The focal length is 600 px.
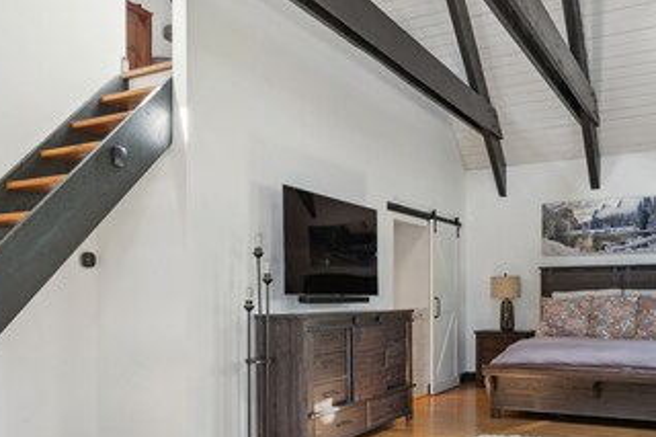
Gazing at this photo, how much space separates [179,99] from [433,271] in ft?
12.2

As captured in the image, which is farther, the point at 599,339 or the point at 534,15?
the point at 599,339

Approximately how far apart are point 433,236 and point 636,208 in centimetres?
239

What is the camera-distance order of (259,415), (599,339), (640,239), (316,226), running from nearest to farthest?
(259,415), (316,226), (599,339), (640,239)

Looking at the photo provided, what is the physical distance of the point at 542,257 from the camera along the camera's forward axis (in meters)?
7.12

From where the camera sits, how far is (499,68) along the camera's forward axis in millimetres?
6490

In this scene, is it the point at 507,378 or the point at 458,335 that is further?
the point at 458,335

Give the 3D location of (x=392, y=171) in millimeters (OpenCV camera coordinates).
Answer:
(668, -441, 6041)

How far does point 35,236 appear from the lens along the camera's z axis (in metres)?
2.86

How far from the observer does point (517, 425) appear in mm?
4703

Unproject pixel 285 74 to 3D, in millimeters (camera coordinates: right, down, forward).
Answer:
(-278, -1021, 4667)

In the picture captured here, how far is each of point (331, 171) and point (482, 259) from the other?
3.27 m

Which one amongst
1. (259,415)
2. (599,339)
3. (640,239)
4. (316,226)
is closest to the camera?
(259,415)

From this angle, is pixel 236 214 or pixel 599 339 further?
pixel 599 339

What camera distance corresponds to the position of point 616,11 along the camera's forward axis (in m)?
5.53

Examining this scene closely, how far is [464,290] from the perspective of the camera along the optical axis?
24.6 ft

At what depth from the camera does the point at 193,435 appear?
3578 millimetres

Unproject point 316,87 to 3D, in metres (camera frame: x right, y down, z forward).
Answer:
(-0.06, -1.01, 5.01)

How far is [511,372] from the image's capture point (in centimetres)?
495

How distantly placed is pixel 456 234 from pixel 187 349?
4.54m

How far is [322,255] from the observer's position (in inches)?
183

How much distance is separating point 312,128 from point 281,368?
1.94 meters

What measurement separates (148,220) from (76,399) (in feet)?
3.97
